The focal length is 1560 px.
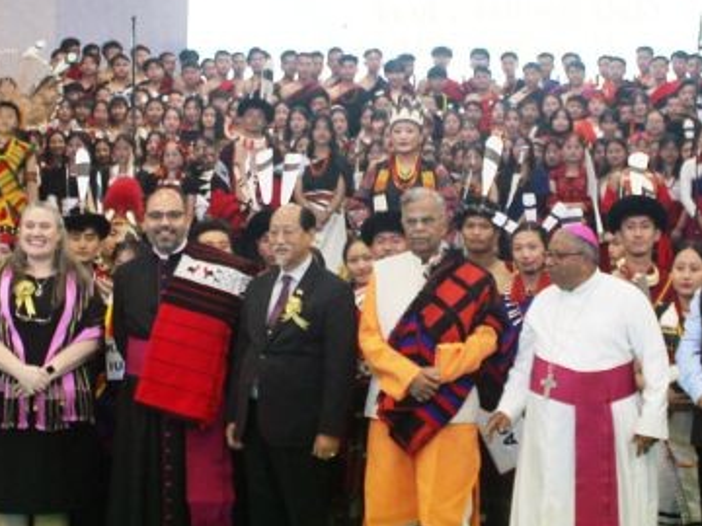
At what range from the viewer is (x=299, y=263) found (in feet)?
18.1

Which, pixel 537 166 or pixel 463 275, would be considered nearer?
pixel 463 275

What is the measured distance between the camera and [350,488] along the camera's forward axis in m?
6.30

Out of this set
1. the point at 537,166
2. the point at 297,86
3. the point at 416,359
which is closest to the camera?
the point at 416,359

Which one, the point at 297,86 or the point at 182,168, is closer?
the point at 182,168

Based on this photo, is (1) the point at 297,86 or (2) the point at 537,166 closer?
(2) the point at 537,166

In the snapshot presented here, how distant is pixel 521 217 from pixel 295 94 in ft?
9.22

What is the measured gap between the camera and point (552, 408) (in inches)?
208

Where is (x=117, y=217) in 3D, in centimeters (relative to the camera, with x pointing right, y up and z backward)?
(-114, 23, -763)

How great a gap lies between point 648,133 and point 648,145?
0.15 metres

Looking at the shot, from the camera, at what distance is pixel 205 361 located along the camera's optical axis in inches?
219

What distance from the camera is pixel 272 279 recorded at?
5.54 m

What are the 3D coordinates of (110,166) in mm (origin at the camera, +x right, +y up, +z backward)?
(-1503, 606, -9716)

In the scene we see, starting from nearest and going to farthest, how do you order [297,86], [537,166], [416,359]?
[416,359], [537,166], [297,86]

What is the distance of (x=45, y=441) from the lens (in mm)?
5770

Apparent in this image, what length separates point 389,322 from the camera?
5.48 meters

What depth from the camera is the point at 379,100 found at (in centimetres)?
1072

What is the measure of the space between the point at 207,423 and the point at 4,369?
79 centimetres

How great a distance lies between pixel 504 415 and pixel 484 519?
1193 millimetres

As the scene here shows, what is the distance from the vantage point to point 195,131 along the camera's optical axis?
34.3ft

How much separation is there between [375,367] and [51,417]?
4.10ft

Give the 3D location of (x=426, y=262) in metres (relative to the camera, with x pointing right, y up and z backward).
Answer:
(0.27, 0.01, -5.54)

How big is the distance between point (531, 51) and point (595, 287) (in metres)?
8.69
